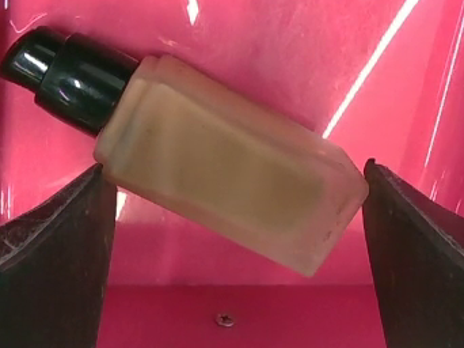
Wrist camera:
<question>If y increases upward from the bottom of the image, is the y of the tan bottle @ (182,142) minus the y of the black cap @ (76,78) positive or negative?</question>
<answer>negative</answer>
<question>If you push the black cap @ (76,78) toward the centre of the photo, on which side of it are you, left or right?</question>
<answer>left</answer>
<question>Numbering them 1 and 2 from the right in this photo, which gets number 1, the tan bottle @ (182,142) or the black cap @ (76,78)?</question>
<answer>the tan bottle</answer>
